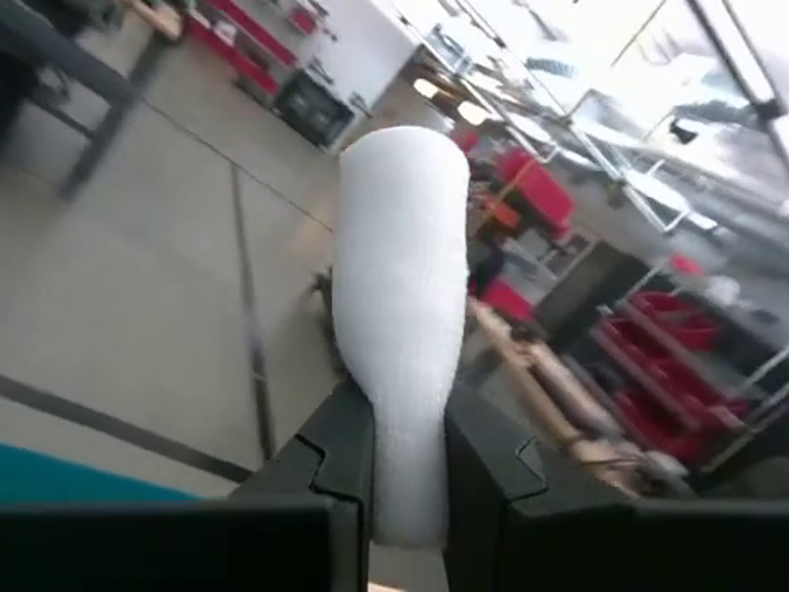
Question: Let me know the length of the small white roll. I need it in mm. Reply in plain English.
Answer: I'd say 75 mm.

Question: Set the gripper width for the small white roll: how wide is it (mm)? Reply in plain English.
Answer: Maybe 23 mm.

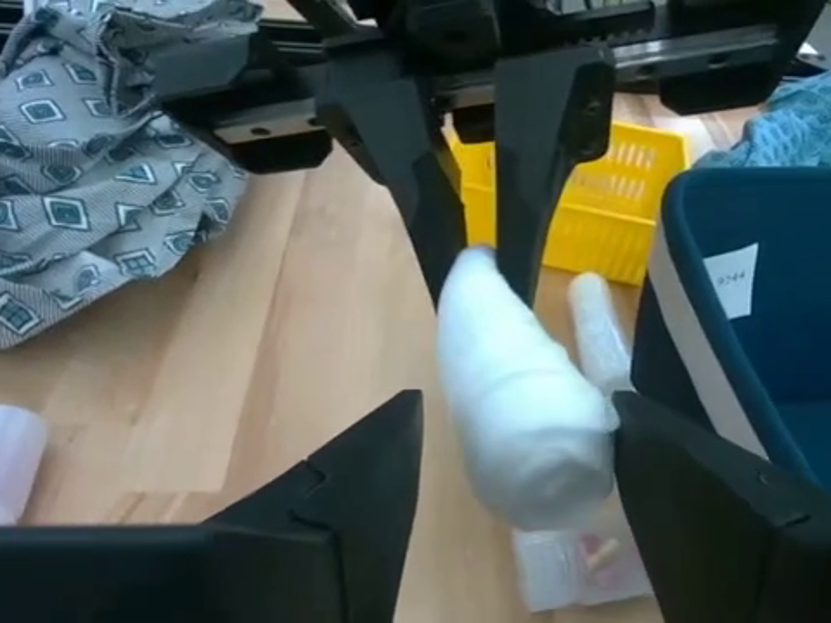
Question: Set the gripper width for the white roll at (534, 417): how wide is it (mm)? Reply in plain English.
Answer: Maybe 26 mm.

